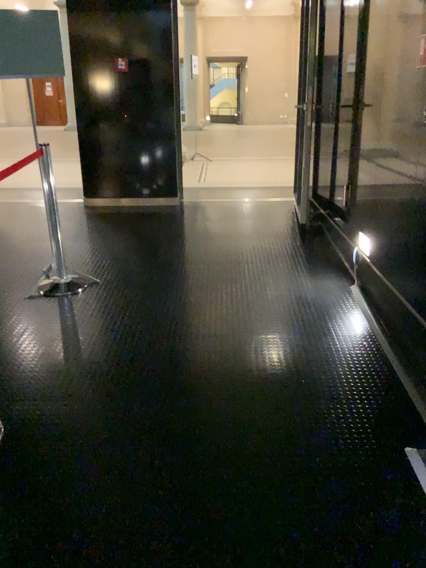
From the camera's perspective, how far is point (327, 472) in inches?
83.0

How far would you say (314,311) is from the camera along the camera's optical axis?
3421 millimetres

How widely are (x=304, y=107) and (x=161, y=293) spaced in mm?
2171

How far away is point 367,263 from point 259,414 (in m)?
1.53

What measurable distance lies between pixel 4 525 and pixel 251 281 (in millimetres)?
2467

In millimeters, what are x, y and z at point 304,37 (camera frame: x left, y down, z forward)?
(-778, -2096, 4495)

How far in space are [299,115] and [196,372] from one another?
9.42 ft

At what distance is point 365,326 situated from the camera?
10.6 ft

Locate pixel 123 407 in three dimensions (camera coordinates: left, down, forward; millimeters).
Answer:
(420, 577, 2533)

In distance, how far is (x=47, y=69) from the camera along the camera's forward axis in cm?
340

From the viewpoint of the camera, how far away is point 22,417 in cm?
246

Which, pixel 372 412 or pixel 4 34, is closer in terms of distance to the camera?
pixel 372 412

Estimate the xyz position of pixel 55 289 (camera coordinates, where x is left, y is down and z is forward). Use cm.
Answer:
(111, 3, 380)

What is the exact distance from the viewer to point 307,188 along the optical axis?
4826 millimetres

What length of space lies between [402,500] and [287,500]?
0.42 metres

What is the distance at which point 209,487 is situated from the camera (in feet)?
6.72

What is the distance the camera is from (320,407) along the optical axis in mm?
2509

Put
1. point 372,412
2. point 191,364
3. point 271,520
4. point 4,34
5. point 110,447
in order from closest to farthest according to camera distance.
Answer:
point 271,520 < point 110,447 < point 372,412 < point 191,364 < point 4,34

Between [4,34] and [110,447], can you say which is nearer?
[110,447]

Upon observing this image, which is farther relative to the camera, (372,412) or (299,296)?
(299,296)

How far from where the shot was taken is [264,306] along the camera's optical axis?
139 inches

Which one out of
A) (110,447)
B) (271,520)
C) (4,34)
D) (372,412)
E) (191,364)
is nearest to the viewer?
(271,520)

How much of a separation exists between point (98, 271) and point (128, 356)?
4.62ft
